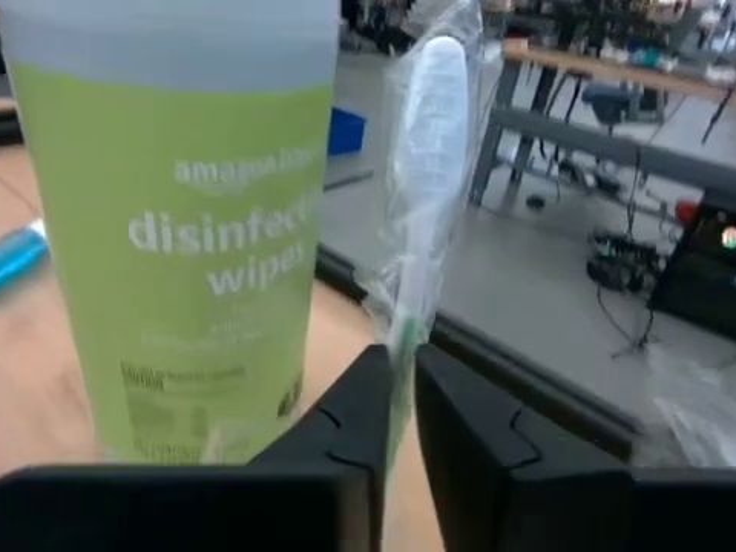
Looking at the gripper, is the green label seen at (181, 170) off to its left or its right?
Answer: left
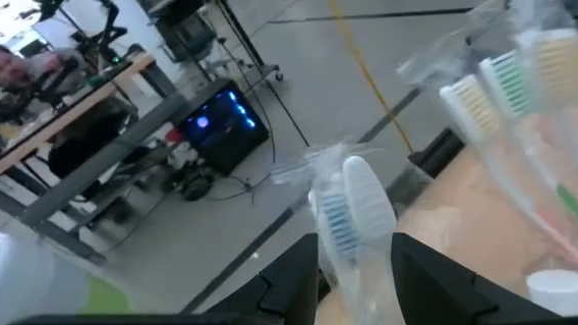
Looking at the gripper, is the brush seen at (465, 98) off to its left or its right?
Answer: right
